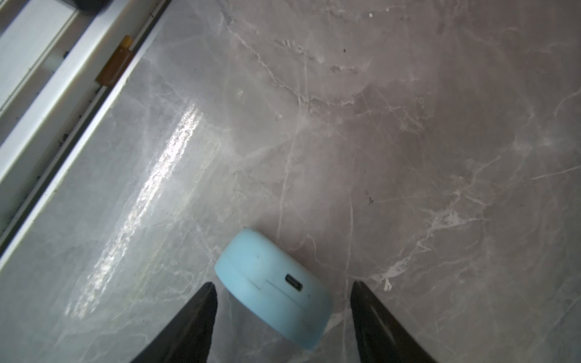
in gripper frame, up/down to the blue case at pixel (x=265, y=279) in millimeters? I'd say 15 mm up.
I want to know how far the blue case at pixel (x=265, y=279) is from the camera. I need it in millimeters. Approximately 83 mm.
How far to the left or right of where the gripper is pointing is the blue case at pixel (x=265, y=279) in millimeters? 7 mm to the left.
